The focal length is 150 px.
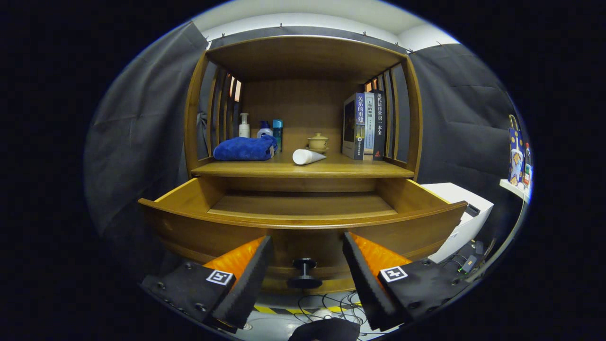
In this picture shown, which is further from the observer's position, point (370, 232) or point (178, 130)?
point (178, 130)

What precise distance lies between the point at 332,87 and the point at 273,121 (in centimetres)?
32.6

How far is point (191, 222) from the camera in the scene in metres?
0.140

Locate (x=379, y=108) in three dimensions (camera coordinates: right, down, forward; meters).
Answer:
(0.232, -0.252, 0.414)

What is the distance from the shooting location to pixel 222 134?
508 millimetres

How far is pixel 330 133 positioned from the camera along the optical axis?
26.33 inches

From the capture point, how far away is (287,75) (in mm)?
486

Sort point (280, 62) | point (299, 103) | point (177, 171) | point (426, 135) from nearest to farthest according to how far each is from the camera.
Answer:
1. point (280, 62)
2. point (299, 103)
3. point (177, 171)
4. point (426, 135)

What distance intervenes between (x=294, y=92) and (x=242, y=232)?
67.9 centimetres

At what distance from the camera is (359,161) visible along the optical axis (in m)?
0.458

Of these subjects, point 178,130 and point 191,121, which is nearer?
point 191,121

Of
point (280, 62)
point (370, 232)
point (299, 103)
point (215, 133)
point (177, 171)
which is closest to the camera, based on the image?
point (370, 232)

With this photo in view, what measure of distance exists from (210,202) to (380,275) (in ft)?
1.455

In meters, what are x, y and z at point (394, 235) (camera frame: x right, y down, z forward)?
(0.106, 0.082, 0.153)

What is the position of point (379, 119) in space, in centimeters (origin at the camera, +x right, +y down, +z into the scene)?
(23.2, -21.0, 42.7)

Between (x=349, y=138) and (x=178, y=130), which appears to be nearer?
(x=349, y=138)

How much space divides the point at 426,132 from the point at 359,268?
1.451 metres

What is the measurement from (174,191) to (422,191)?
0.500 metres

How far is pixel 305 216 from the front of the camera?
1.246 feet

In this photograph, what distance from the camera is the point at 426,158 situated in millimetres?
1064

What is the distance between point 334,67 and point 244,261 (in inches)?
23.66

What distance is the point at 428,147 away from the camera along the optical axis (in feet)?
3.397

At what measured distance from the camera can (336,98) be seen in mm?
613
